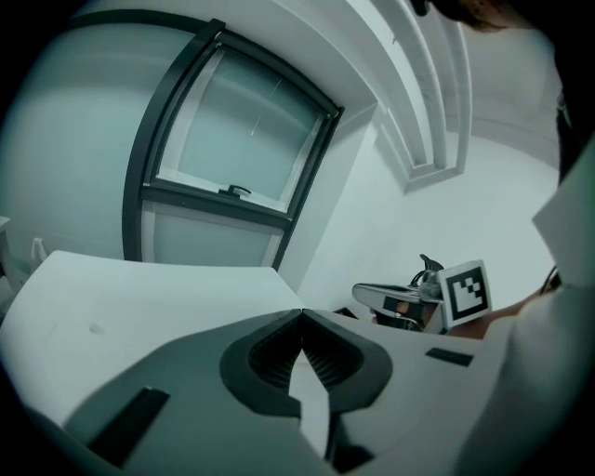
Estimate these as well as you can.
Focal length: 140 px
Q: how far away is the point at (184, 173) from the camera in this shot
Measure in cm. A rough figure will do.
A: 54 cm, roughly.
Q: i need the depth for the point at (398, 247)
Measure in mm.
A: Around 1249 mm.
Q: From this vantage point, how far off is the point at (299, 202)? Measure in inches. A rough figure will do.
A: Its depth is about 35 in.
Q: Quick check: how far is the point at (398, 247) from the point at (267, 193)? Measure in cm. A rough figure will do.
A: ~133 cm
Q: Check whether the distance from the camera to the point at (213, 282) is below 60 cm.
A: Yes
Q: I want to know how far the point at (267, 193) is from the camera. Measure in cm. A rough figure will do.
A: About 82 cm.
